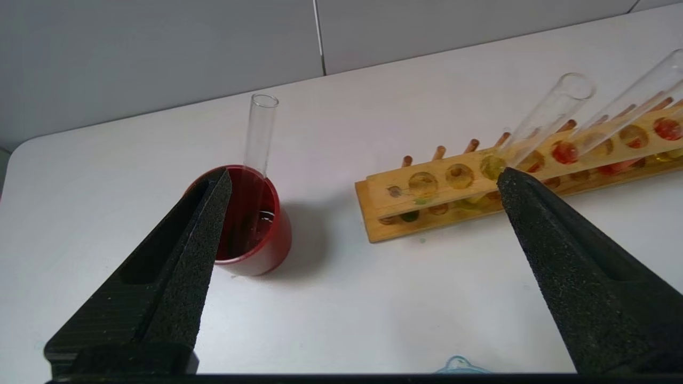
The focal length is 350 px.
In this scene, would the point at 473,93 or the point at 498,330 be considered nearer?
the point at 498,330

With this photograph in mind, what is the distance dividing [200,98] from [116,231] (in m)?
0.181

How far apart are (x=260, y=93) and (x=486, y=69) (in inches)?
11.24

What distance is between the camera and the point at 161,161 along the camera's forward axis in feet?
1.309

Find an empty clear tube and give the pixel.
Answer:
[262, 133]

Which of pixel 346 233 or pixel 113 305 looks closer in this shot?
pixel 113 305

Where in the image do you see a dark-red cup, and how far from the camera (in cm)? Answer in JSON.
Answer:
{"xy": [270, 242], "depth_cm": 27.1}

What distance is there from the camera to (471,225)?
0.350m

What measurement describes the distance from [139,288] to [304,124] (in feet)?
1.154

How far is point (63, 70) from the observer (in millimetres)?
345

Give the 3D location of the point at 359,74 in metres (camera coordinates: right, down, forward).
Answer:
(0.027, -0.146, 0.436)

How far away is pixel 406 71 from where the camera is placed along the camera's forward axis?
43.4cm

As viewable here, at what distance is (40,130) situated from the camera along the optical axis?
0.413 metres

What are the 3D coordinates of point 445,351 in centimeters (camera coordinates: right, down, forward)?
(9.5, 14.4, 30.4)

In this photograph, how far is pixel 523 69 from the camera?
427mm

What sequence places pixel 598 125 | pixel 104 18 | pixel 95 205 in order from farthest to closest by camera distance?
1. pixel 95 205
2. pixel 104 18
3. pixel 598 125

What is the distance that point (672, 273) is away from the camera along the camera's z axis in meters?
0.321

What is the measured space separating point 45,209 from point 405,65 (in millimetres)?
454

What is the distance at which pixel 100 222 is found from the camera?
0.370 metres
